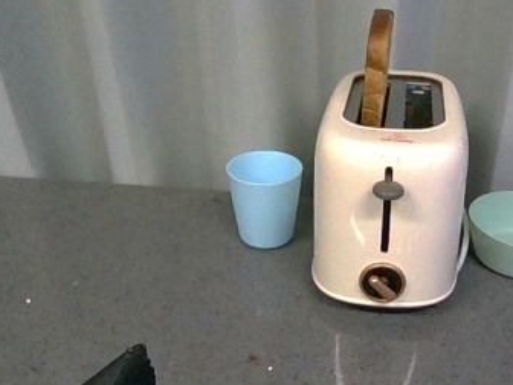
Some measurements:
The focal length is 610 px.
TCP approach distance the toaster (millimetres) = 349
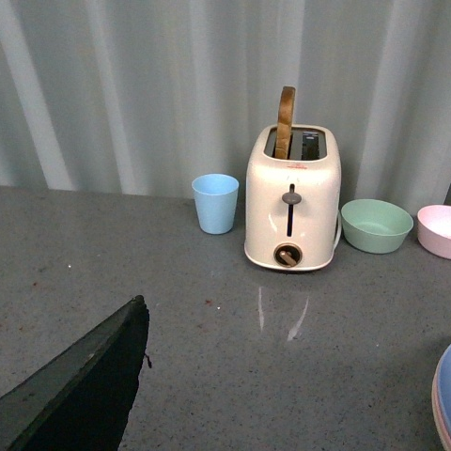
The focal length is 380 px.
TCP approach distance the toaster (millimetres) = 342
